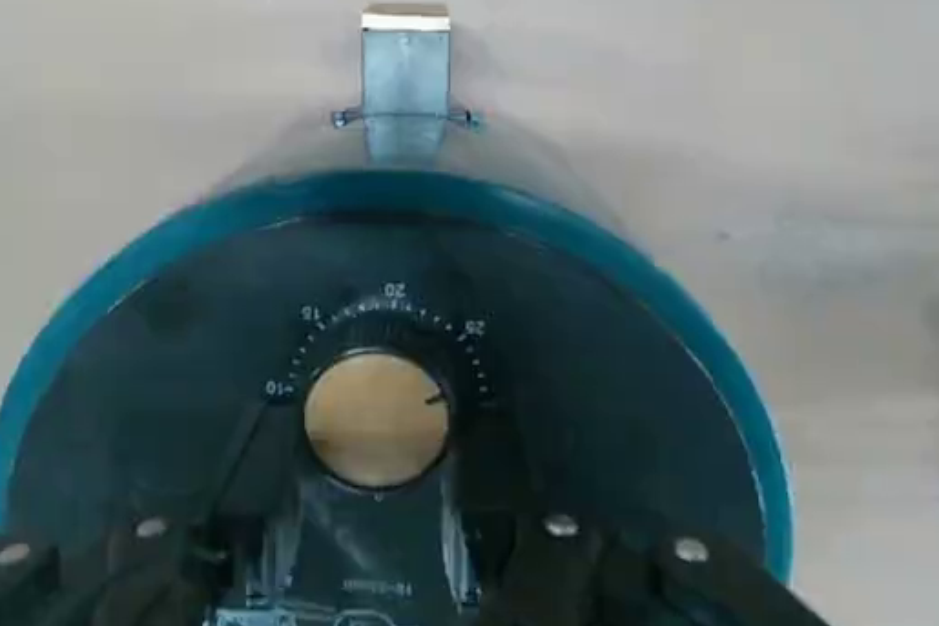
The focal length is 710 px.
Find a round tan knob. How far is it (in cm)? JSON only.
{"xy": [371, 411], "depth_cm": 14.8}
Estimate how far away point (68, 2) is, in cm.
40.9
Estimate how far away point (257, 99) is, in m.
0.418
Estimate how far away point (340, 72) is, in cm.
41.5
